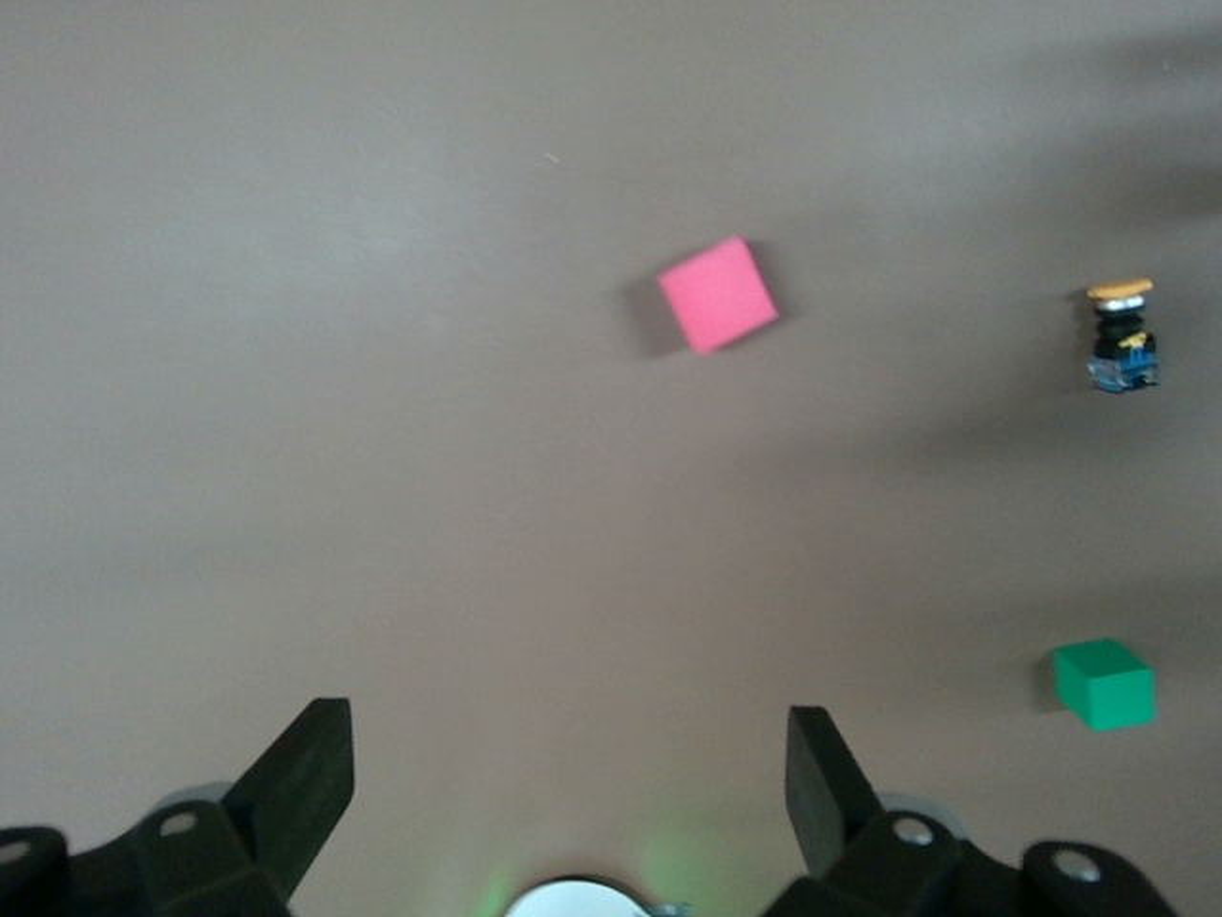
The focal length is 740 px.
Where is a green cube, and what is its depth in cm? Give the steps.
Location: (1104, 682)
Opposite edges: (1100, 641), (1109, 728)
Size in the image = sqrt((1109 - 1100)**2 + (728 - 641)**2) = 87 px
Real size ~ 7.0 cm
Depth = focal length * real size / size in the image = 740 * 7.0 / 87 = 59.5 cm
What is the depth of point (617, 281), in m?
0.556
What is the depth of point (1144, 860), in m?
0.685
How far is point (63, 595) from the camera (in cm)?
63.1
